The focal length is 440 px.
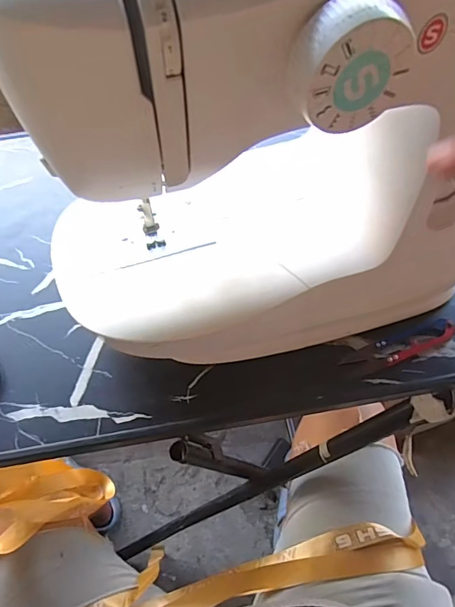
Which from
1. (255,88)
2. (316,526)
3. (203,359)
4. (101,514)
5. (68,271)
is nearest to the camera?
(255,88)

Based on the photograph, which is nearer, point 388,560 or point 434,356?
point 434,356

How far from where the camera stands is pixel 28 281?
0.421 meters

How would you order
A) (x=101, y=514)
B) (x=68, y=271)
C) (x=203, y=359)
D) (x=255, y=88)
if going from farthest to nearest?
(x=101, y=514) > (x=203, y=359) > (x=68, y=271) > (x=255, y=88)

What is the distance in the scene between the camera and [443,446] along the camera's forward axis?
3.304 feet

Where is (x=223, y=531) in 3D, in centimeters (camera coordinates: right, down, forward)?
(-0.9, 50.2, 91.7)

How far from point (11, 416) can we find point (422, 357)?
13.56 inches

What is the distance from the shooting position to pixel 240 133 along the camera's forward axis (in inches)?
8.77

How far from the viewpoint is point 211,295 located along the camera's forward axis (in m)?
0.311

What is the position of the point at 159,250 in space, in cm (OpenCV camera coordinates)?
(-5.1, -3.8, 33.0)

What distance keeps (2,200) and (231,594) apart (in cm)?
51.9

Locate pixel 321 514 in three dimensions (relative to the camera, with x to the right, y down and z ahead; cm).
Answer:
(11.7, 26.5, 53.1)

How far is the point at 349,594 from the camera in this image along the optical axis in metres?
0.451

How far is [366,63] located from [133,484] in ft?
3.219

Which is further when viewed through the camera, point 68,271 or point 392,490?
point 392,490

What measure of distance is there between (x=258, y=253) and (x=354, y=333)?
0.122m

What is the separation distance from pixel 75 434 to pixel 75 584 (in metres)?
0.235

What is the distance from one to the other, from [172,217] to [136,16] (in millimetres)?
177

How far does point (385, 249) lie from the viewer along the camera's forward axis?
30.9 centimetres

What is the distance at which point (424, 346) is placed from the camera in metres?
0.375

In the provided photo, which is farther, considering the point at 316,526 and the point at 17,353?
the point at 316,526

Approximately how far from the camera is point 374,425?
44.7 cm

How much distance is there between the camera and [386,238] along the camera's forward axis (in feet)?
1.006
